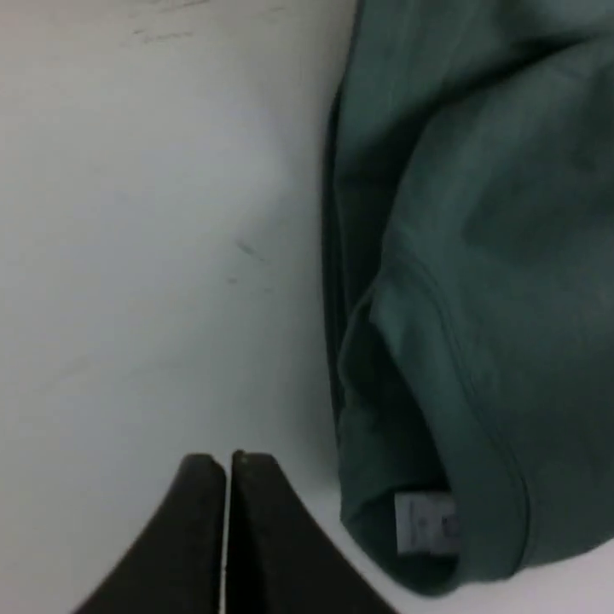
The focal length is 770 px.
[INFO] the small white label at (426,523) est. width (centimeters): 2.0
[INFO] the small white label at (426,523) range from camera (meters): 0.261
